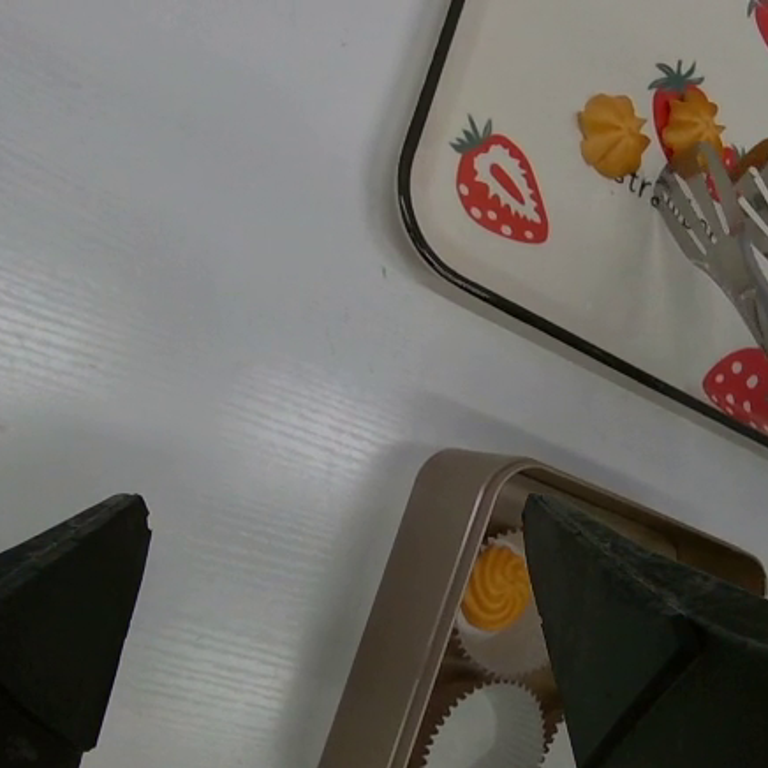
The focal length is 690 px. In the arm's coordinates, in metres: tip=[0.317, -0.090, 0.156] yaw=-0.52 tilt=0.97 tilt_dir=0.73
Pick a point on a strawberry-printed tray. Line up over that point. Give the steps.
Strawberry-printed tray: at (561, 245)
Where the gripper would land: (197, 474)
Gap right in the image ~ 0.182 m
Gap up in the image ~ 0.111 m
Image right, in the arm's axes = (cos(yaw), sin(yaw)) = (cos(-0.52), sin(-0.52)) = (0.868, -0.497)
Image up, in the arm's axes = (-sin(yaw), cos(yaw)) = (0.497, 0.868)
Move = gap right * image right + gap up * image up = 0.182 * (0.868, -0.497) + 0.111 * (0.497, 0.868) = (0.213, 0.006) m
Goal = tip + move = (0.317, -0.090) + (0.213, 0.006) = (0.530, -0.084) m
Distance to move = sqrt(0.213**2 + 0.006**2) = 0.213 m
Lined up already (within 0.02 m)? 0.213 >= 0.02, so no
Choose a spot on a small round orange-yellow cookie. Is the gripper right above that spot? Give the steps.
Small round orange-yellow cookie: at (499, 590)
Where the gripper would land: (197, 474)
Gap right in the image ~ 0.143 m
Gap up in the image ~ -0.060 m
Image right, in the arm's axes = (cos(yaw), sin(yaw)) = (cos(-0.52), sin(-0.52)) = (0.868, -0.497)
Image up, in the arm's axes = (-sin(yaw), cos(yaw)) = (0.497, 0.868)
Move = gap right * image right + gap up * image up = 0.143 * (0.868, -0.497) + (-0.060) * (0.497, 0.868) = (0.094, -0.123) m
Goal = tip + move = (0.317, -0.090) + (0.094, -0.123) = (0.411, -0.213) m
Distance to move = sqrt(0.094**2 + (-0.123)**2) = 0.155 m
Lined up (within 0.02 m)? 0.155 >= 0.02, so no
